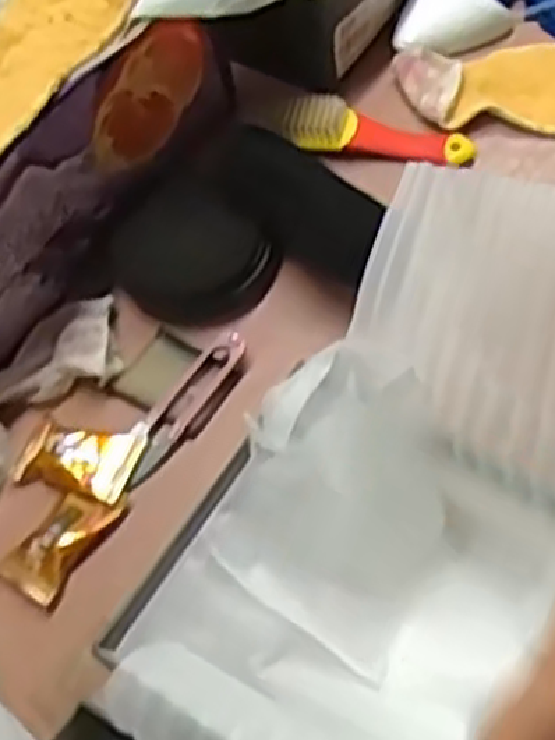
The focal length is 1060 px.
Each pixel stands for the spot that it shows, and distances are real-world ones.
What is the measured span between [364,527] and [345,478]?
0.090 ft

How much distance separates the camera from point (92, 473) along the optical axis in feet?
1.991

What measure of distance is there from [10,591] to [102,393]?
0.112 meters

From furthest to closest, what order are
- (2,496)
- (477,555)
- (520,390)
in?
(2,496) → (477,555) → (520,390)

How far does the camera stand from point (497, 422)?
48.5 cm

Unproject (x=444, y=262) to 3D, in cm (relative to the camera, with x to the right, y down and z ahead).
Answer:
(7.8, -5.0, 49.4)

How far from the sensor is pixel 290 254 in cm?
63.4

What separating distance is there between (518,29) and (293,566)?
413 millimetres

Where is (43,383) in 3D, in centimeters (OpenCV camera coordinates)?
(-12.9, 0.5, 63.1)

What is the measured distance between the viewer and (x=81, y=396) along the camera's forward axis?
635mm

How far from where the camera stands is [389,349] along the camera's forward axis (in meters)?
0.503

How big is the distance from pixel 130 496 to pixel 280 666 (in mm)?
152

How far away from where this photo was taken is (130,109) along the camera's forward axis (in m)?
0.615

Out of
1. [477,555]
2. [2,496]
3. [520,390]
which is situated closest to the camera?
[520,390]

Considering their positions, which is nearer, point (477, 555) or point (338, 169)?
point (477, 555)

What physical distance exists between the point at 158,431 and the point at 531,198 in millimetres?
255

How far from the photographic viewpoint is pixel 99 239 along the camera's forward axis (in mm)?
652

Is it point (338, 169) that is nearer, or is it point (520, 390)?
point (520, 390)

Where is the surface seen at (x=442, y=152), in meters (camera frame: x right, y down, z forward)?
(0.105, -0.138, 0.659)

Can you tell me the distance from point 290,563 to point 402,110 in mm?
335

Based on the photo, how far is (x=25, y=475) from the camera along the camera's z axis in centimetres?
61.9

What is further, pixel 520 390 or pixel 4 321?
pixel 4 321

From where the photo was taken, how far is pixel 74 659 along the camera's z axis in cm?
58.1
